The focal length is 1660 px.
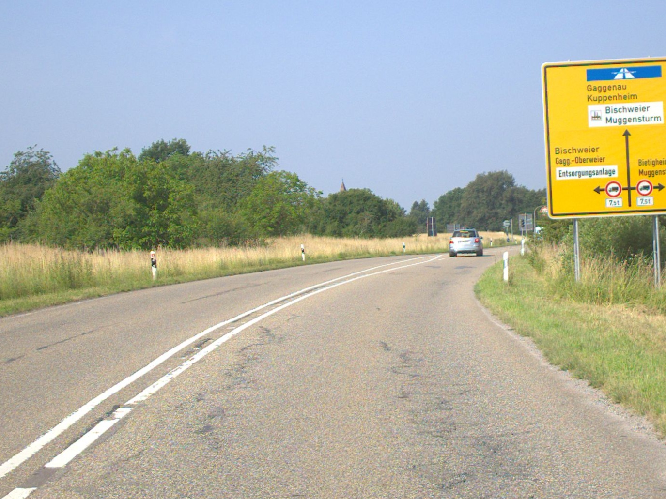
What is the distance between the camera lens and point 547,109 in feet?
120

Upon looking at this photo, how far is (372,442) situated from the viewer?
11.6 metres

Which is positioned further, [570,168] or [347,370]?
[570,168]

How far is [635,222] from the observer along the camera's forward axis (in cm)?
3959

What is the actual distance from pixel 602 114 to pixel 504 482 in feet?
89.2

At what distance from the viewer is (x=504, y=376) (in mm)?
16546

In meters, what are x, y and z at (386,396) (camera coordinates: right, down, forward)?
(0.47, 1.29, 14.69)

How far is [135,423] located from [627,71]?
2537 centimetres

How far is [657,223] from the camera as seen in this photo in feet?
131

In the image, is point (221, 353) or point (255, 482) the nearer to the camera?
point (255, 482)

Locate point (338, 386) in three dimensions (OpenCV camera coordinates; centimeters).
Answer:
(5, 128, 1550)

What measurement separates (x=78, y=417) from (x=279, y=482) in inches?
148

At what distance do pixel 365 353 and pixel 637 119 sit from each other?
18.4 meters

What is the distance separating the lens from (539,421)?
1271cm

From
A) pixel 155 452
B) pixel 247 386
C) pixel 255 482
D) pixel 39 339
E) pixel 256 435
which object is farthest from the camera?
pixel 39 339

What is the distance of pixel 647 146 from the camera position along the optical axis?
36302 millimetres

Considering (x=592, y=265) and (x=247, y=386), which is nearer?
(x=247, y=386)

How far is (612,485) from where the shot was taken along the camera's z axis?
9.69 m

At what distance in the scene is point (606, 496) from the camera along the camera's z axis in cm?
929

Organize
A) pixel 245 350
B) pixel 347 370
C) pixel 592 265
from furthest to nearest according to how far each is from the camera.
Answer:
pixel 592 265 > pixel 245 350 > pixel 347 370

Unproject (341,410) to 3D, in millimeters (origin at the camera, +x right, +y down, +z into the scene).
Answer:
(69, 1303, 13531)

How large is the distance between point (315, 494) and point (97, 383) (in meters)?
7.05

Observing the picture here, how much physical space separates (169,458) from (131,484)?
0.92m
